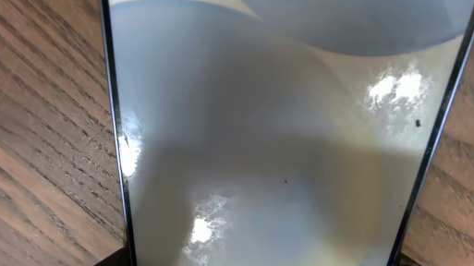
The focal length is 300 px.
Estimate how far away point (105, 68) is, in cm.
7.5
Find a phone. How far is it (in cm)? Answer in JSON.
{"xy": [283, 90], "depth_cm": 7.0}
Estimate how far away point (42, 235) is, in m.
0.095
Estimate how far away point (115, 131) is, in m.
0.081
